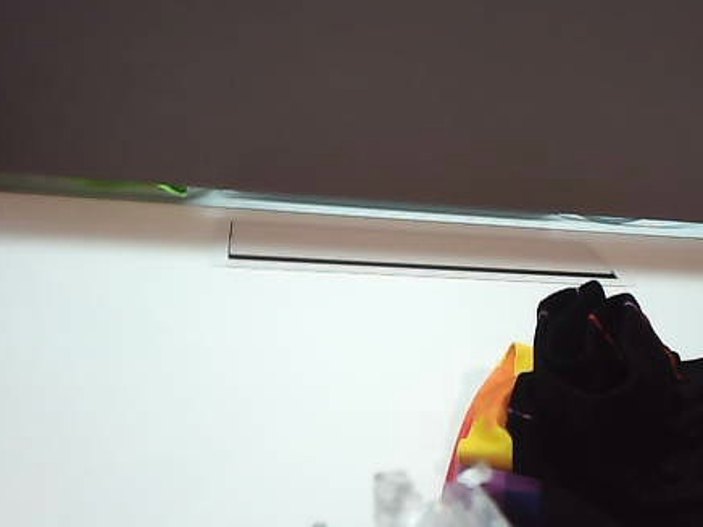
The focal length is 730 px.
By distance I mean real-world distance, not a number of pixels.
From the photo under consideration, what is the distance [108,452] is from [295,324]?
182mm

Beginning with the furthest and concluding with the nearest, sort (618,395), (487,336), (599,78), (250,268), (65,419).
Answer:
1. (599,78)
2. (250,268)
3. (487,336)
4. (65,419)
5. (618,395)

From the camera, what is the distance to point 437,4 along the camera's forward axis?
0.678 metres

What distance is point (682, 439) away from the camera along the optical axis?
1.231 ft

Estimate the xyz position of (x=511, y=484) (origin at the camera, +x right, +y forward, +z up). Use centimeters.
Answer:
(8.1, 36.3, -11.1)

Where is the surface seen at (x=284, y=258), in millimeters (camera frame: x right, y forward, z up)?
(-60, 663, 4)

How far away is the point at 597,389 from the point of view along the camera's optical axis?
1.251ft

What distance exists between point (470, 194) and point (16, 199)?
449 mm

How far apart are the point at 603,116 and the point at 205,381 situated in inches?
19.90

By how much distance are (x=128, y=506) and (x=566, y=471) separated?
0.717ft

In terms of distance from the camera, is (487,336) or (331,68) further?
(331,68)

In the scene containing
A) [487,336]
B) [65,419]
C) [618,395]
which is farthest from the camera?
[487,336]

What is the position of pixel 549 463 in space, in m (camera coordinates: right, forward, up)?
(0.105, 0.383, -0.107)

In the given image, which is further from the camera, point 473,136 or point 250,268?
point 473,136

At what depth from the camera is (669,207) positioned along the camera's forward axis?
31.91 inches

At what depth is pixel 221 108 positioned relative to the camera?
0.713 meters

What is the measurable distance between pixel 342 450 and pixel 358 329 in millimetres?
147

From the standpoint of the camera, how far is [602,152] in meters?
0.768

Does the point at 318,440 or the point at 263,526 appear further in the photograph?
the point at 318,440

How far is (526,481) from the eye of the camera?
36.7 centimetres

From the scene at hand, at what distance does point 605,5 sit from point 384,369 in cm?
43.3

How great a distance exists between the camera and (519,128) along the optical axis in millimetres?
746

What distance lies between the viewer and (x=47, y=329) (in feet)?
1.676
